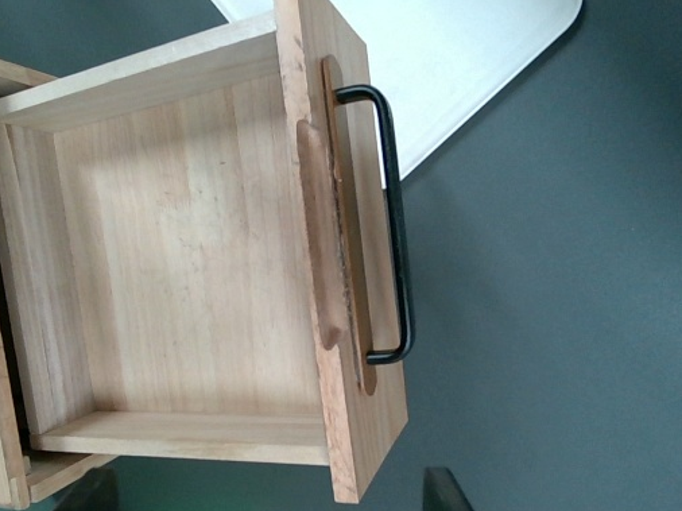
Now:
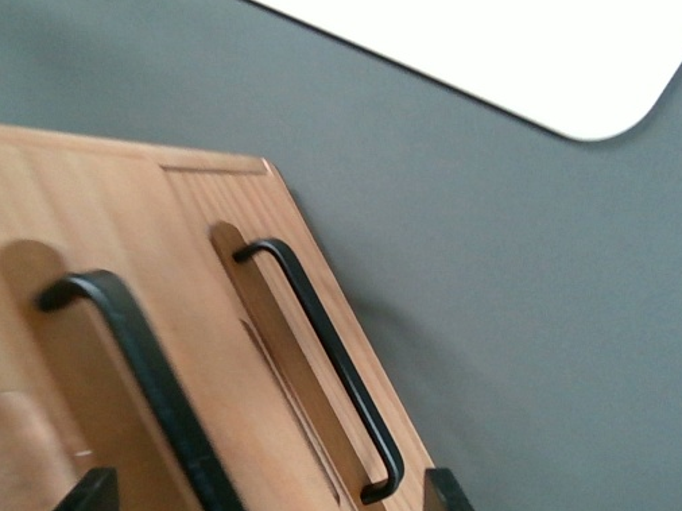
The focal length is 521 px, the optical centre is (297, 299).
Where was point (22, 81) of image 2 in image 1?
out of view
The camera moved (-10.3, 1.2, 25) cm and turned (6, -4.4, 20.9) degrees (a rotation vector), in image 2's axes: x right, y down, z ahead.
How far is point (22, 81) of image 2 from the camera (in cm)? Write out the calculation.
In image 1: out of view, so can't triangulate
Depth: about 53.6 cm
